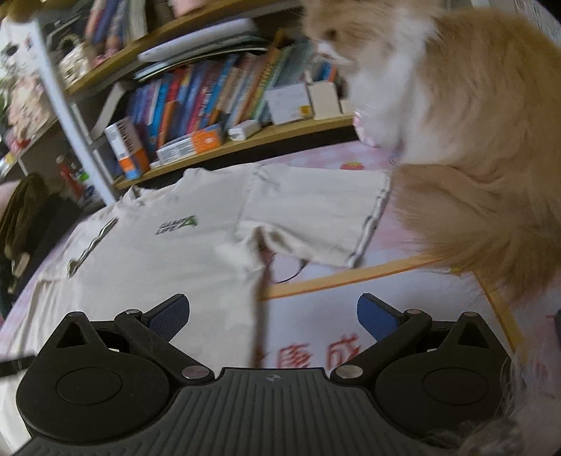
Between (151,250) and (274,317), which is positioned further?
(151,250)

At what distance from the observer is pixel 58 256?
17.13 inches

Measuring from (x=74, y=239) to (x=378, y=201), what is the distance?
619 millimetres

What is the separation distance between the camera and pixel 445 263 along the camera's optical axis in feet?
0.640

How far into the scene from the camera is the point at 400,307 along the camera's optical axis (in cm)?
18.2

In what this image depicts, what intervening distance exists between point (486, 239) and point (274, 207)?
0.822 ft

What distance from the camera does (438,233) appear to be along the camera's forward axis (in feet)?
0.682

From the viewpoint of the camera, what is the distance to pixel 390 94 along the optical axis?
0.684ft

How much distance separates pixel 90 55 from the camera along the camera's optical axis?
0.374 metres

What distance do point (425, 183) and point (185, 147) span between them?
1.529 feet

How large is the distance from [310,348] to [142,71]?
58.7cm

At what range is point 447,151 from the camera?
17.9 centimetres

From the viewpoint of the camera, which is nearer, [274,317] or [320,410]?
[320,410]

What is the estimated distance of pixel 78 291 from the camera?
0.325m

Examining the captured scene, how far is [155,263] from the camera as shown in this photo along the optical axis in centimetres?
31.9

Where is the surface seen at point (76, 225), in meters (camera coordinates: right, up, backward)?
(-0.564, 0.027, -0.603)

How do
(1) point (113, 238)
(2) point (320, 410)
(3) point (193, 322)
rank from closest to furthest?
(2) point (320, 410) < (3) point (193, 322) < (1) point (113, 238)

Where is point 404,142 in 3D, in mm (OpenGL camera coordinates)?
(138, 96, -240)

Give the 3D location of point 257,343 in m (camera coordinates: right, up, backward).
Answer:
(-0.012, -0.086, -0.196)

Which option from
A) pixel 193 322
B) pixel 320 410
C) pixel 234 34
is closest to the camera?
pixel 320 410

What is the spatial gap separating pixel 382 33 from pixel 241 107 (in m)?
0.389

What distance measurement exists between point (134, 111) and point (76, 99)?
0.168 meters

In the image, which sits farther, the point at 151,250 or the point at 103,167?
the point at 103,167
